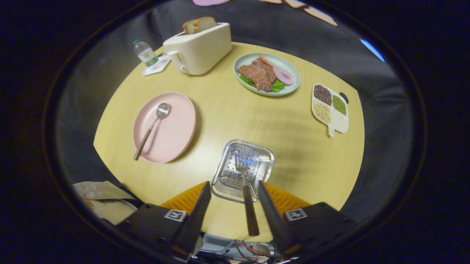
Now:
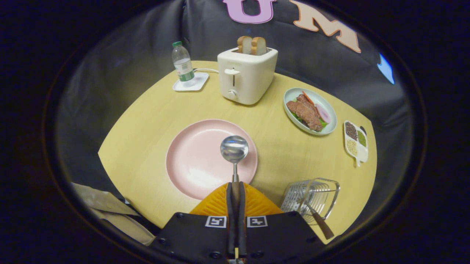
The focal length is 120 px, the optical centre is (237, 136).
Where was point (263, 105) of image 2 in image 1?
[215, 73]
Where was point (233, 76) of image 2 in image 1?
[177, 55]
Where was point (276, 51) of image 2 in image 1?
[225, 24]
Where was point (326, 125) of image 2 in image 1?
[285, 86]
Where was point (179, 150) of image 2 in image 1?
[145, 124]
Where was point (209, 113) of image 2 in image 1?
[168, 89]
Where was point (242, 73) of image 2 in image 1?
[181, 51]
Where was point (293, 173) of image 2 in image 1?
[240, 135]
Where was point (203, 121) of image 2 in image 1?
[159, 97]
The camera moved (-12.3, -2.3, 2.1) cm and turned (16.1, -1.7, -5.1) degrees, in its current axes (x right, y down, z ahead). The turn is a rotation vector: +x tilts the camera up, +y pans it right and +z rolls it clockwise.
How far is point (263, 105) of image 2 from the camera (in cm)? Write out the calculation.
Same point in image 1: (215, 73)
Lens distortion: too large to triangulate
Estimated depth: about 35.3 cm
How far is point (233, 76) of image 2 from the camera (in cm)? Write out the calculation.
Same point in image 1: (177, 55)
Lens distortion: too large to triangulate
Estimated depth: about 26.5 cm
